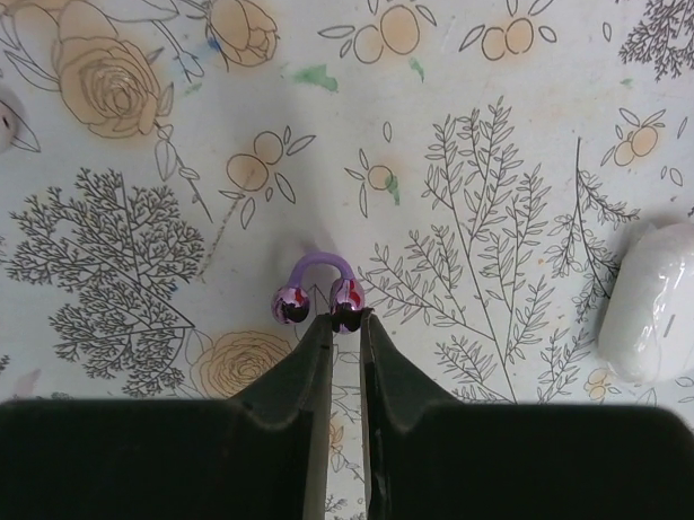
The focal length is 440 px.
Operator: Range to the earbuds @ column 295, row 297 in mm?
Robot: 146
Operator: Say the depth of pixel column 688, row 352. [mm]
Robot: 165
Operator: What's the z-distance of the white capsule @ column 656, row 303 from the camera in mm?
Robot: 157
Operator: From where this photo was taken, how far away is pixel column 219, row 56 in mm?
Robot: 123
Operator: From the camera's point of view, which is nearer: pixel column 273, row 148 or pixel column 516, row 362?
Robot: pixel column 273, row 148
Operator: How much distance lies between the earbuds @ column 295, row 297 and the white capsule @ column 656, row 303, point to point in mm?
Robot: 129
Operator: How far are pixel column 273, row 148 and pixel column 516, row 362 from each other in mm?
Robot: 133
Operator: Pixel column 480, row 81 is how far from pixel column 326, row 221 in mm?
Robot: 65
